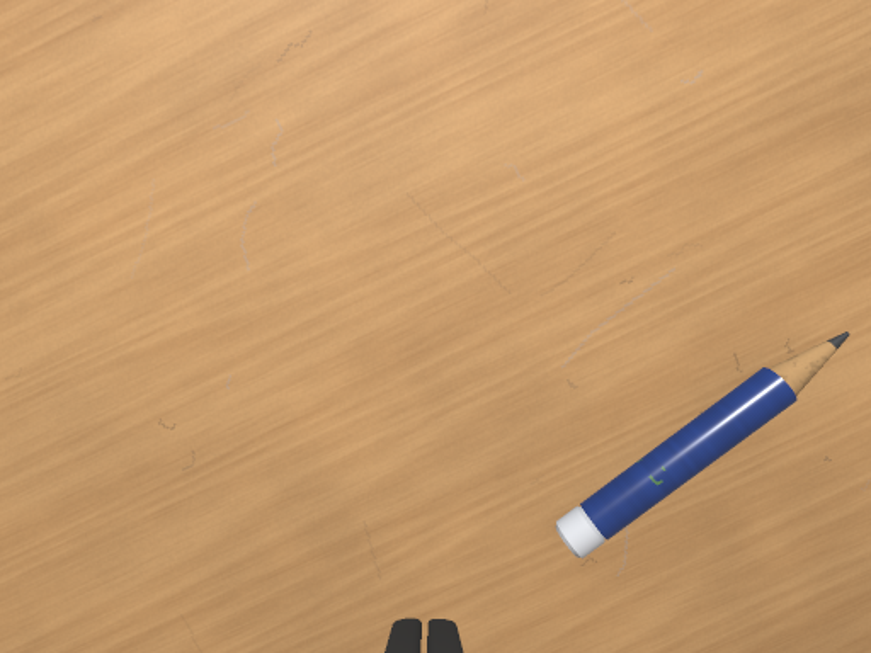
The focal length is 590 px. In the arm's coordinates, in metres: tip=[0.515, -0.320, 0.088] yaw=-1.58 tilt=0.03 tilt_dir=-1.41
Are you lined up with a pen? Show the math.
Pen: pixel (691, 449)
Going straight down, the gripper lands at: (421, 477)
Gap right in the picture ≈ 0.065 m
Gap up in the picture ≈ 0.012 m
Picture right, in the arm's axes = (cos(yaw), sin(yaw)) = (cos(-1.58), sin(-1.58)) = (-0.009, -1.000)
Picture up, in the arm's axes = (-sin(yaw), cos(yaw)) = (1.000, -0.009)
Move = gap right × picture right + gap up × picture up = 0.065 × (-0.009, -1.000) + 0.012 × (1.000, -0.009) = (0.011, -0.065) m
New position = tip + move = (0.515, -0.320) + (0.011, -0.065) = (0.526, -0.385) m
Distance to move = √(0.011² + (-0.065)²) = 0.066 m
Lined up (within 0.02 m)? 0.066 ≥ 0.02, so no
